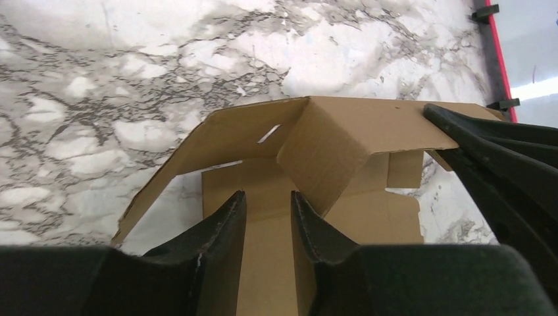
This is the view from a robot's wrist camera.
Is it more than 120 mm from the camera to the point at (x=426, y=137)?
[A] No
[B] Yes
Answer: [B] Yes
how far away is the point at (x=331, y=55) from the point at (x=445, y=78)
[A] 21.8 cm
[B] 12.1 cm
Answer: [A] 21.8 cm
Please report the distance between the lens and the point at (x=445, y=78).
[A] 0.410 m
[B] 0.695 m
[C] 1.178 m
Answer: [A] 0.410 m
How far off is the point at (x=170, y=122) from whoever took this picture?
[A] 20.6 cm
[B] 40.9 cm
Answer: [A] 20.6 cm
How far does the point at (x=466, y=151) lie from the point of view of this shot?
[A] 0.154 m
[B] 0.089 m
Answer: [A] 0.154 m
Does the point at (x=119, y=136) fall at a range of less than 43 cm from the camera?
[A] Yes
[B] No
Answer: [A] Yes
